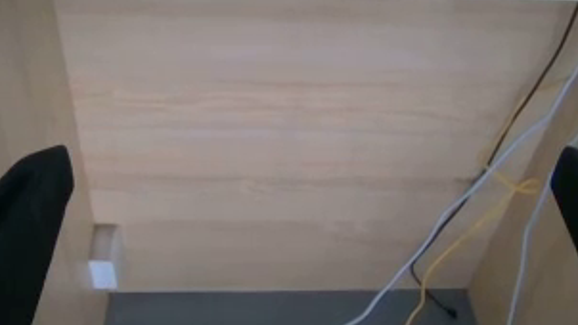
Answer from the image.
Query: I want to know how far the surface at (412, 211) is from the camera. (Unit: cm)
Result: Estimated at 114.9 centimeters.
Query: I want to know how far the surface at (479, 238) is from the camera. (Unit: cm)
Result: Estimated at 120.6 centimeters.
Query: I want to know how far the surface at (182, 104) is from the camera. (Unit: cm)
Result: Estimated at 93.3 centimeters.
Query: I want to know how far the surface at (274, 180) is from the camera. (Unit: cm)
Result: Estimated at 106.4 centimeters.
